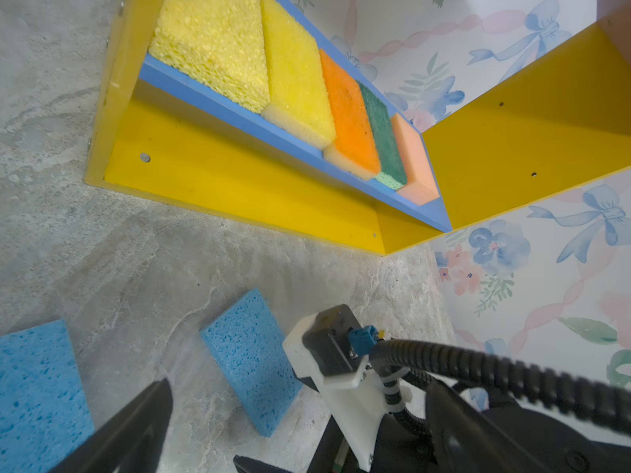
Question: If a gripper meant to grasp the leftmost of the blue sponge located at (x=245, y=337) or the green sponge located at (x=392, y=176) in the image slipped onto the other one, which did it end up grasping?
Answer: The green sponge

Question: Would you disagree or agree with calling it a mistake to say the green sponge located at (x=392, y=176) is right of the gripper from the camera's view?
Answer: Disagree

